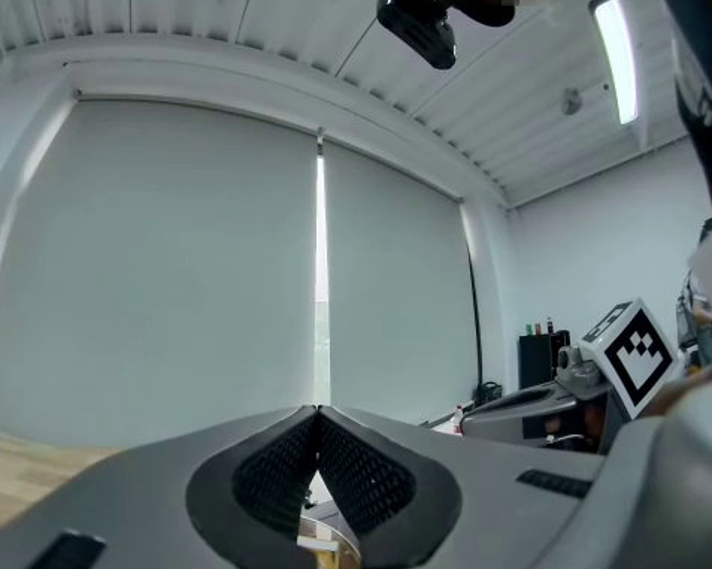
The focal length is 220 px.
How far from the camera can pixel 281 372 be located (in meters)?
1.038

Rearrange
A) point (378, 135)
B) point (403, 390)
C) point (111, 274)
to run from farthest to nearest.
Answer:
1. point (378, 135)
2. point (403, 390)
3. point (111, 274)

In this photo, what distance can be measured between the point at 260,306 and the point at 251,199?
60.9cm

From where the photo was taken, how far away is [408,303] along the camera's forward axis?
1610 millimetres

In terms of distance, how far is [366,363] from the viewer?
129.1 cm

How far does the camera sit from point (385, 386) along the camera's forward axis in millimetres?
1344

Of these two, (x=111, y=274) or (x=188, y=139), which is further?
(x=188, y=139)

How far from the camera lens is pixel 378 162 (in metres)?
1.803

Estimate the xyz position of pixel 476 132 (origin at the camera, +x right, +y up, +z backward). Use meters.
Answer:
(1.243, 1.499, -1.932)

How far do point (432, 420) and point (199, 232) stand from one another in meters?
1.984

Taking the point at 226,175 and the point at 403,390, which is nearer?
the point at 226,175

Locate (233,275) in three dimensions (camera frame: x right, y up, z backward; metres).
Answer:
(-0.594, 0.048, -0.991)

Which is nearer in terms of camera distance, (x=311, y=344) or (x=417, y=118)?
(x=311, y=344)

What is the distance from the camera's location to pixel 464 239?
7.833ft

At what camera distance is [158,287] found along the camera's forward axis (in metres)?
0.770

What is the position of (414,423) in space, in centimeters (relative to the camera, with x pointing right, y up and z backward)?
(43.7, -96.6, -143.1)

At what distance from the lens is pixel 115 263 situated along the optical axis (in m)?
0.661

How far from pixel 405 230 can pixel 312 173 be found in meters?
0.825

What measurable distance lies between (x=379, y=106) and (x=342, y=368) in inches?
75.63

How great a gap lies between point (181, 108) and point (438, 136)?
2.157 metres

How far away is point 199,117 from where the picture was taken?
3.318 feet

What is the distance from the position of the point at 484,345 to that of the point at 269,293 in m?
2.101

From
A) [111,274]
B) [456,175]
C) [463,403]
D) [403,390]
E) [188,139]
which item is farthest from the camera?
[456,175]
